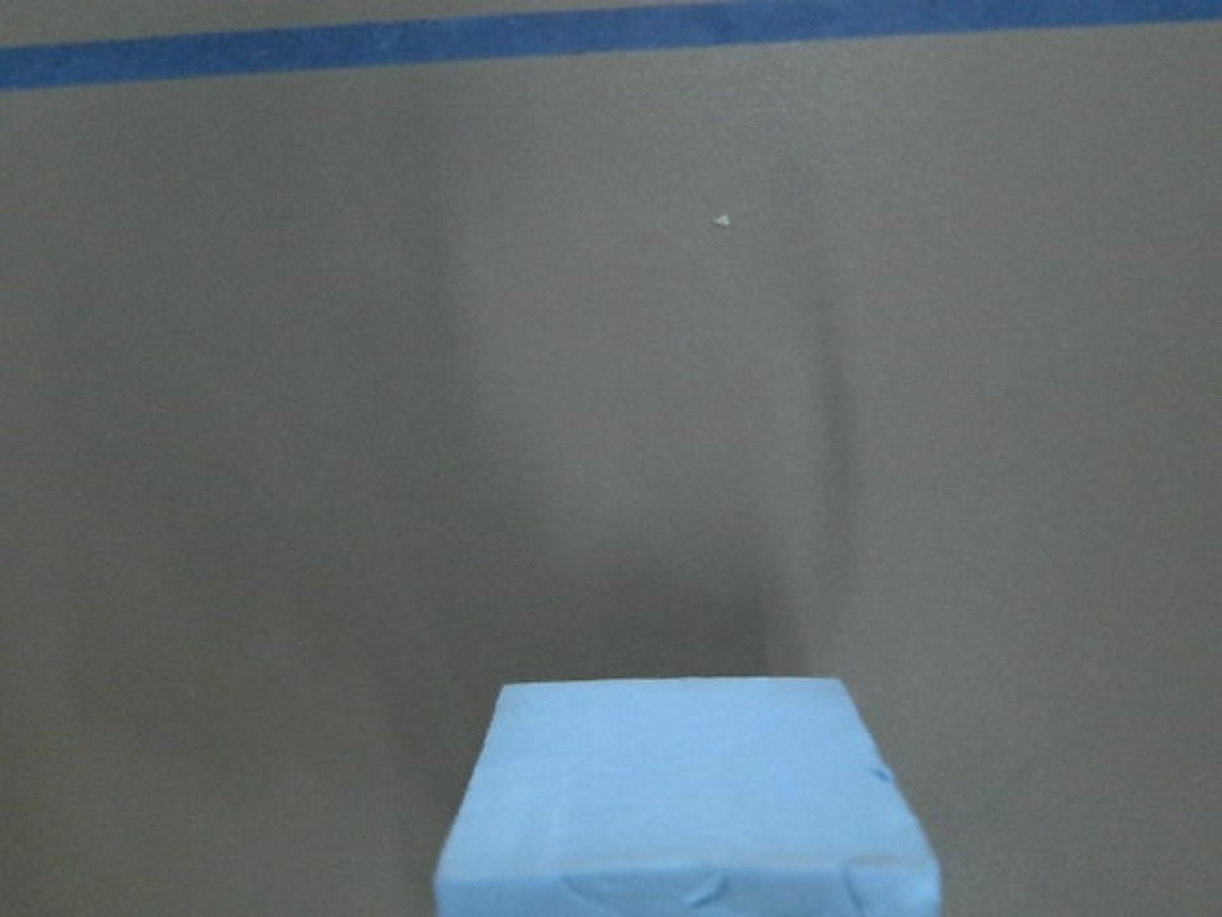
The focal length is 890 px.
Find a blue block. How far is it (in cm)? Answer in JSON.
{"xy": [673, 797], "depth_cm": 12.1}
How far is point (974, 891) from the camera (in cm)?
19.0
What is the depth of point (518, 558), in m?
0.192
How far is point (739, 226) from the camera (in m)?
0.195
